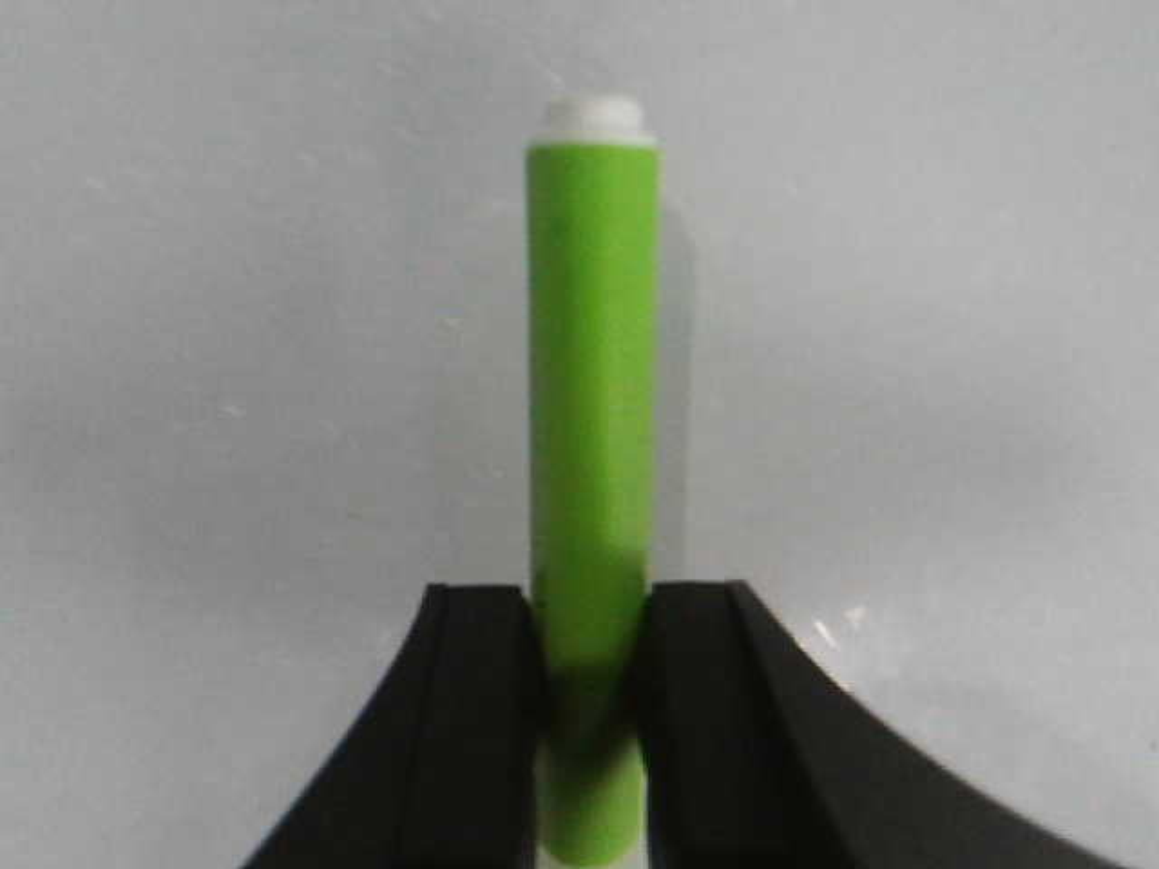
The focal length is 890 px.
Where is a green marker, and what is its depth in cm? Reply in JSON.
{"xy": [593, 171], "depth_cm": 8.5}
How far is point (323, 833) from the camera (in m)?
0.07
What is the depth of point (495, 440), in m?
0.13
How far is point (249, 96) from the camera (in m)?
0.12
